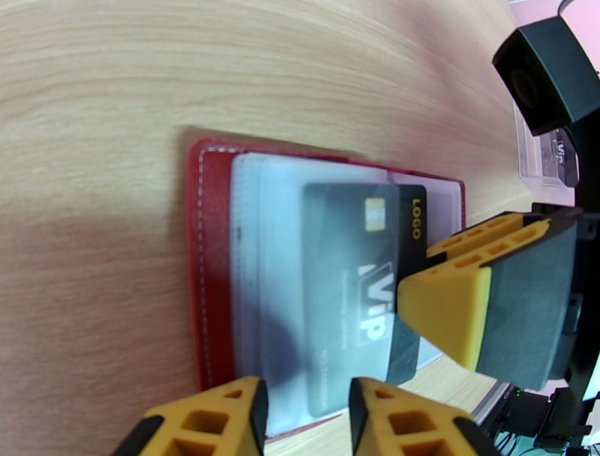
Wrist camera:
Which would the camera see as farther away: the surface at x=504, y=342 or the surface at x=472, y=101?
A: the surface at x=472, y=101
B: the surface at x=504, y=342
A
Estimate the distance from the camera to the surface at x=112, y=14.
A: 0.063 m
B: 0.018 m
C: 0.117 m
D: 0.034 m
A
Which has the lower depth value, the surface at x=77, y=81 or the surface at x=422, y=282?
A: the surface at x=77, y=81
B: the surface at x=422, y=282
A
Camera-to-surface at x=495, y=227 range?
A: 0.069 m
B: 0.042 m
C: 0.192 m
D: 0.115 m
D
